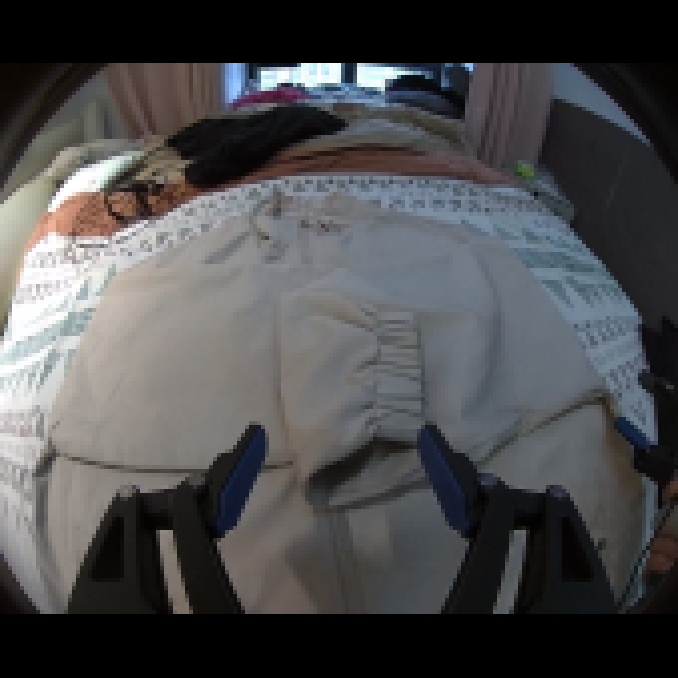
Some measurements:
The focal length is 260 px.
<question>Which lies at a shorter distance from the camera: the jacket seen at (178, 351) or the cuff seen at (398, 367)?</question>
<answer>cuff</answer>
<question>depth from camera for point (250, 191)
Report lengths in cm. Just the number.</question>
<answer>41.2</answer>
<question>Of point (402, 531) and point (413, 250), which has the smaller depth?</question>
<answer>point (402, 531)</answer>
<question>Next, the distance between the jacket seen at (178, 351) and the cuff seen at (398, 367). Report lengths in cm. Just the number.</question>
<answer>20.1</answer>
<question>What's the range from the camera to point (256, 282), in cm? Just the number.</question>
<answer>26.8</answer>
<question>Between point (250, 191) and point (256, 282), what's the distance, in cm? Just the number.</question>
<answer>29.5</answer>
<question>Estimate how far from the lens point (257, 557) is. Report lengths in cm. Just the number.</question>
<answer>12.5</answer>
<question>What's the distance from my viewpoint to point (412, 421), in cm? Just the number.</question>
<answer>14.2</answer>
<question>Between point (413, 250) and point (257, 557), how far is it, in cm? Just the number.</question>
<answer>36.3</answer>
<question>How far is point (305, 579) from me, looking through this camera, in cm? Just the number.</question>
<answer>11.9</answer>
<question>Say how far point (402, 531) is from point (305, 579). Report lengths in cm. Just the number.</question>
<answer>7.0</answer>
